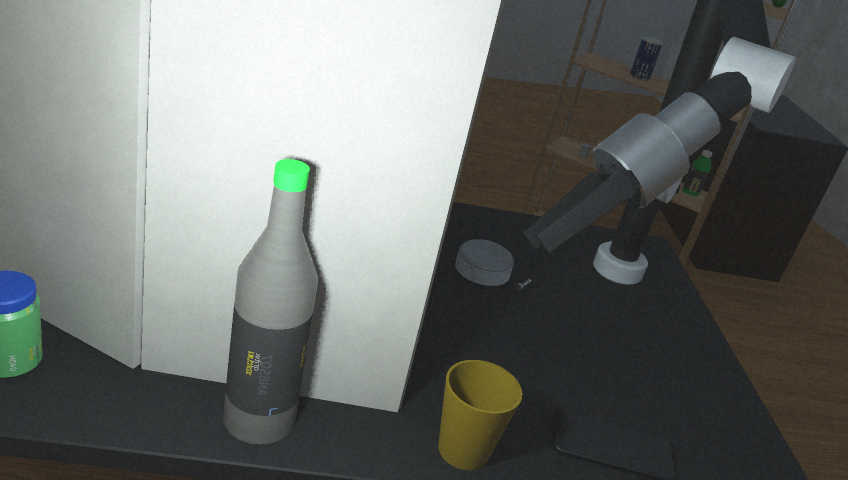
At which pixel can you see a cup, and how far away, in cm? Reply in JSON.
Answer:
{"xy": [469, 424], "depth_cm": 78.2}

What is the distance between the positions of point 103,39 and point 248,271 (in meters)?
0.24

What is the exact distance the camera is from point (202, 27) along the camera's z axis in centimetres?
66.3

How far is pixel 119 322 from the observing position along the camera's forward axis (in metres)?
0.83

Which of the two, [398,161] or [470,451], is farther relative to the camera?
[470,451]

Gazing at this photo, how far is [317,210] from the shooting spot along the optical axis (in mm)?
750

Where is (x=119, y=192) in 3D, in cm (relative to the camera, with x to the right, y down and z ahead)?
(-29.5, -4.6, 74.9)

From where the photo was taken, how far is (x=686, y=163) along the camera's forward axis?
806mm

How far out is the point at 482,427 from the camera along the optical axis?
2.562 ft

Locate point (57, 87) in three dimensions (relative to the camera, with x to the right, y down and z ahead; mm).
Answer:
(-346, -144, 731)

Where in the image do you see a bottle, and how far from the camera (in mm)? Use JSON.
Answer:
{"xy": [272, 318], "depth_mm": 715}

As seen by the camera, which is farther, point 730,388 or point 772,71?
point 730,388

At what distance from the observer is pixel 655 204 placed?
46.35 inches

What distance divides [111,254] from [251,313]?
0.599 feet

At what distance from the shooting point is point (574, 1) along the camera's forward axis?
4.09 meters

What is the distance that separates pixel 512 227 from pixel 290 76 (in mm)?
705

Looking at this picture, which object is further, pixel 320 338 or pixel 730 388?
pixel 730 388

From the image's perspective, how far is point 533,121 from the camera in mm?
3749

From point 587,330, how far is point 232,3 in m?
0.68
